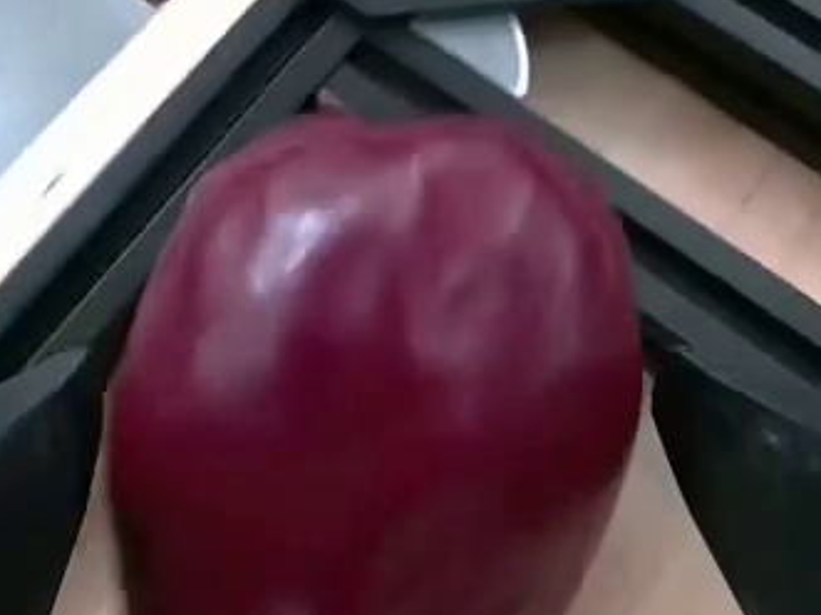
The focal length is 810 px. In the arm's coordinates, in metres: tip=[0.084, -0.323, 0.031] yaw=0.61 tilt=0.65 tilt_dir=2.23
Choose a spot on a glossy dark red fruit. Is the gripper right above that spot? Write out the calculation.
Glossy dark red fruit: pixel (378, 393)
Going straight down, the gripper lands at: (399, 382)
Offset right in the picture ≈ -0.003 m
Offset up in the picture ≈ -0.004 m
Picture right, in the arm's axes = (cos(yaw), sin(yaw)) = (cos(0.61), sin(0.61)) = (0.820, 0.573)
Picture up, in the arm's axes = (-sin(yaw), cos(yaw)) = (-0.573, 0.820)
Move = offset right * picture right + offset up * picture up = -0.003 * (0.820, 0.573) + (-0.004) * (-0.573, 0.820) = (0.000, -0.005) m
Goal = tip + move = (0.084, -0.323) + (0.000, -0.005) = (0.084, -0.328) m
Distance to move = sqrt(0.000^2 + (-0.005)^2) = 0.005 m
Lined up (within 0.02 m)? 0.005 < 0.02, so yes
